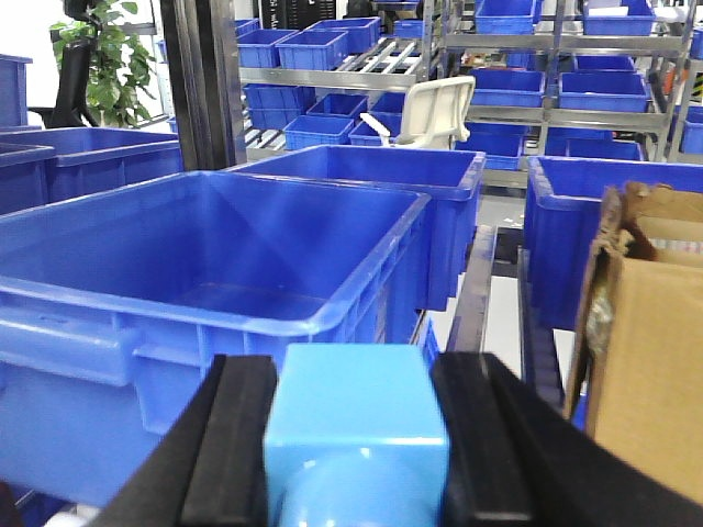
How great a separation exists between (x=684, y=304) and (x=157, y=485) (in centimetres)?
32.8

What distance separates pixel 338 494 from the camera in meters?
0.083

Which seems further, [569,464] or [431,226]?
[431,226]

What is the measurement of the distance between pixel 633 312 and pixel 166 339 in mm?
273

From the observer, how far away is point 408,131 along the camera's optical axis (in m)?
2.158

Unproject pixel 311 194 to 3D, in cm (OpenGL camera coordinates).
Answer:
(-4.9, 6.2, -68.0)

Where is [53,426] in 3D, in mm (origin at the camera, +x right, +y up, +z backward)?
(-193, -119, -357)

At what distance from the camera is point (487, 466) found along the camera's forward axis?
8.3 cm

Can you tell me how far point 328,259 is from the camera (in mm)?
696

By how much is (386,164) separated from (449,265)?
0.442 m

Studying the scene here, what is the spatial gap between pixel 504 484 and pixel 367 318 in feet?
1.111

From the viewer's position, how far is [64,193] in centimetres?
81.2

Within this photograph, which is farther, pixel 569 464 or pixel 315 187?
pixel 315 187

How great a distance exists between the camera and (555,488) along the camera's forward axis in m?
0.075

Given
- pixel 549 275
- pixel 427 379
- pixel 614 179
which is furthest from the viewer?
pixel 614 179

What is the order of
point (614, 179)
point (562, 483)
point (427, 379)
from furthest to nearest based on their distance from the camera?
1. point (614, 179)
2. point (427, 379)
3. point (562, 483)

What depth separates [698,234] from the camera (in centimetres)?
47.5

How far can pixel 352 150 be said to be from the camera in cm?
109.3

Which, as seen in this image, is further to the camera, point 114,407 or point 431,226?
point 431,226

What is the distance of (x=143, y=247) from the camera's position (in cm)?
61.7

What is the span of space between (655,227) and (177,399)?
0.424 meters

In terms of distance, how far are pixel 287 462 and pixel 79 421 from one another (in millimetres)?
315

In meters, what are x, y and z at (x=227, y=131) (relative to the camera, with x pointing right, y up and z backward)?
(-0.216, 0.200, -0.958)
